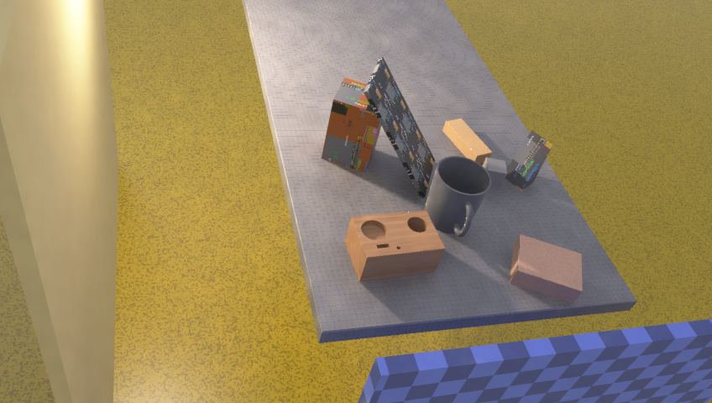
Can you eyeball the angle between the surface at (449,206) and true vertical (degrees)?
approx. 3 deg
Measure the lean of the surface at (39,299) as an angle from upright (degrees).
approx. 0 deg
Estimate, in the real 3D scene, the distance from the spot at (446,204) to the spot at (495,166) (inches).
approx. 7.6 inches
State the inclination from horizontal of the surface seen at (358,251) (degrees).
approx. 90 deg
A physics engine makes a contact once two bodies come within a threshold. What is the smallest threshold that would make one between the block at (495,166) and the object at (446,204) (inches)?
approx. 3.2 inches
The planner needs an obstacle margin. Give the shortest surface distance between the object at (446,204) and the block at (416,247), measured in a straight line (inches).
approx. 1.2 inches
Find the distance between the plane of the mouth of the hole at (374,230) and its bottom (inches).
approx. 0.4 inches
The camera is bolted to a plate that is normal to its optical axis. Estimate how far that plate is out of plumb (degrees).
approx. 44 deg
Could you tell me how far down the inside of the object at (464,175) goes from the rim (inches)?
approx. 3.7 inches
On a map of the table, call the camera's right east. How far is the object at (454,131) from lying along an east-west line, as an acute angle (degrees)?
approx. 62 deg
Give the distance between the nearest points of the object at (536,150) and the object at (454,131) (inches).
approx. 1.6 inches
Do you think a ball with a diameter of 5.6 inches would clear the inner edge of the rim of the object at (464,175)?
no
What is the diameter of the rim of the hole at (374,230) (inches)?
approx. 1.6 inches
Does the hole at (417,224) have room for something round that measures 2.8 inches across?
no
